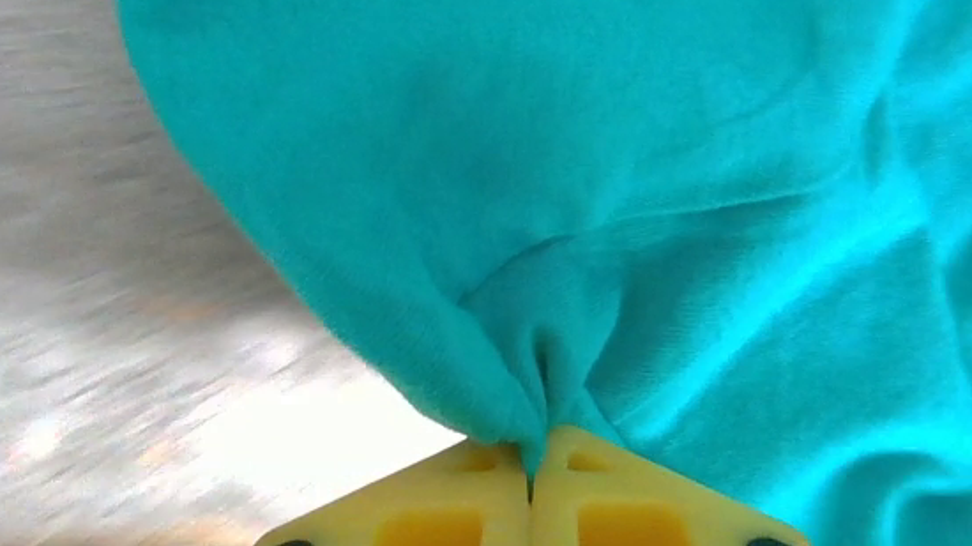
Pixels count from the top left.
Q: What's the camera depth reading for the t-shirt at pixel column 614, row 136? Roughly is fine. Use a full sentence.
A: The estimated depth of the t-shirt at pixel column 614, row 136 from the camera is 111 millimetres.
Q: Check whether the end effector's approach axis comes within 20 millimetres of the t-shirt at pixel column 614, row 136. True or false?
A: false
